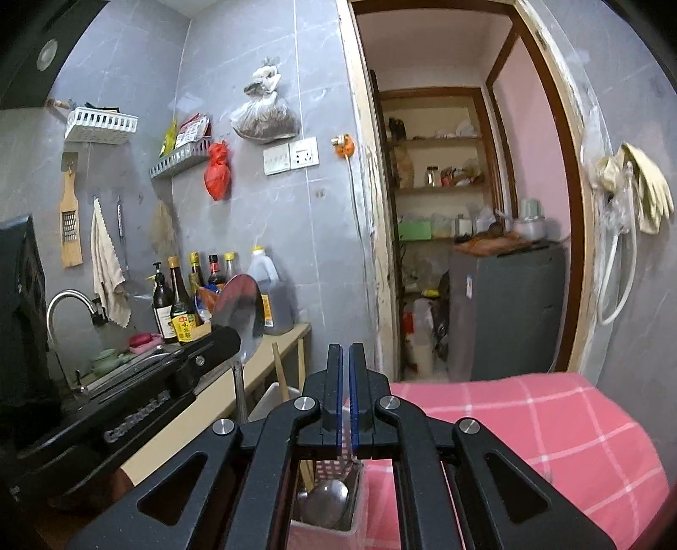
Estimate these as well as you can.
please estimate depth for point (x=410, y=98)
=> Approximately 157.4 cm.
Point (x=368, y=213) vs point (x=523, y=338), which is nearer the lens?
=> Closer: point (x=368, y=213)
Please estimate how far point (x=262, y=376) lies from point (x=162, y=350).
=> Estimated: 39.4 cm.
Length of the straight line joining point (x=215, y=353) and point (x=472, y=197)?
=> ~208.9 cm
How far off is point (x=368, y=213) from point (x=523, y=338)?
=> 92.0 cm
